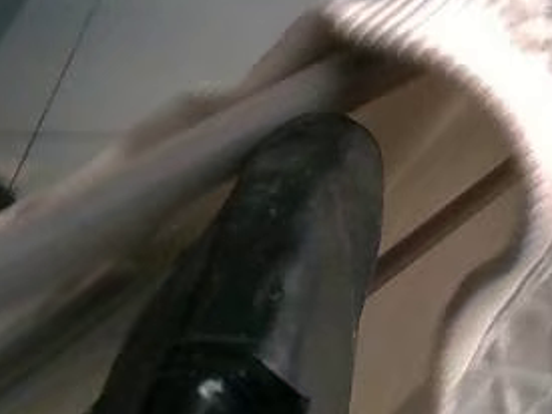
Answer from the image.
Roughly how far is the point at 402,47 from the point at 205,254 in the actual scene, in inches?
Estimated: 1.4 in.
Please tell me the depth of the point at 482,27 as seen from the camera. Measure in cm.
Somewhere near 10.5 cm.
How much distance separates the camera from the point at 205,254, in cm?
About 7.1 cm from the camera.
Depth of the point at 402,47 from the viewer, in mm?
The camera is 89 mm from the point at 402,47.
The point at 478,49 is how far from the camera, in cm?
It's 10.3 cm away.
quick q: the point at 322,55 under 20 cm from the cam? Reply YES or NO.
YES
